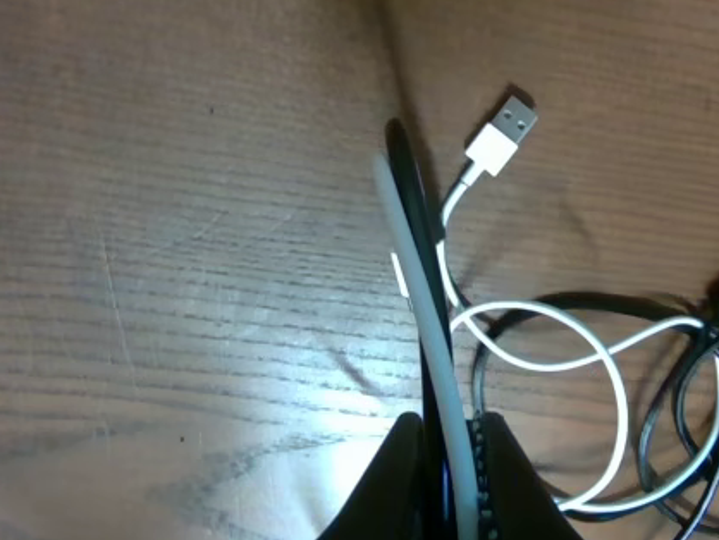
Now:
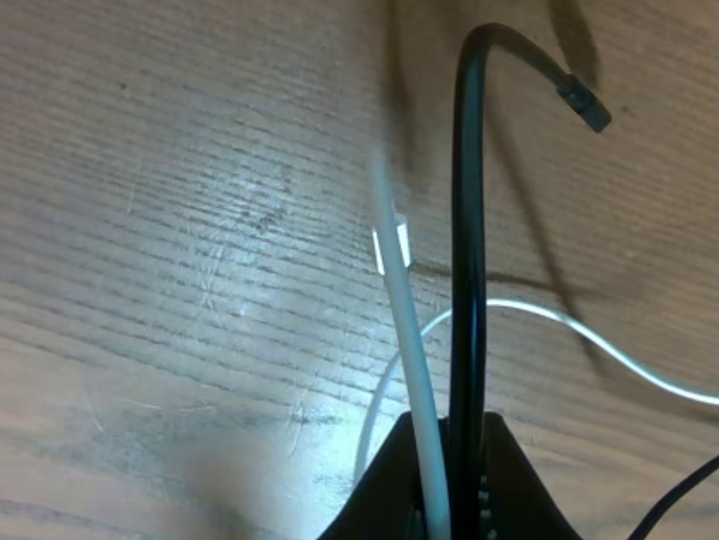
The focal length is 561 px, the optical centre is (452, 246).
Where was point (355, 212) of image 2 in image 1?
[92, 202]
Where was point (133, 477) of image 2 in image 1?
out of view
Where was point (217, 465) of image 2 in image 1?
[35, 496]
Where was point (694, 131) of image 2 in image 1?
[439, 48]
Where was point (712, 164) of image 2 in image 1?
[473, 79]
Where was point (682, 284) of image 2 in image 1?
[481, 215]
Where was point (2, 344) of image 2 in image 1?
out of view
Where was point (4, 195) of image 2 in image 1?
out of view
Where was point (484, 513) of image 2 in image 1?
on the gripper
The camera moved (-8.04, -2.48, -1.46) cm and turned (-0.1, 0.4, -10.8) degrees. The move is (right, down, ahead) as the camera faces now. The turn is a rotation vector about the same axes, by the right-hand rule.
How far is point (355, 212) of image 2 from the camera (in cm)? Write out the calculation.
Match in image 1: (92, 202)
Lens distortion: small
Without the rotation = (92, 202) rotated by (0.1, -0.4, 10.8) degrees = (101, 133)
Parallax in x = 101 − 355 = -254 px
Pixels from centre = 101 − 452 = -351 px
Depth = (focal length × move right − pixels from centre × move ahead) / parallax = (561 × (-8.04) − (-351) × (-1.46)) / (-254) = (-4510.44 − 512.46) / (-254) = -5022.9 / (-254) = 19.8 cm
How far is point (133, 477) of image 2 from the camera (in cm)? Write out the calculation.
Match in image 1: out of view, so can't triangulate
Depth ≈ 22.0 cm
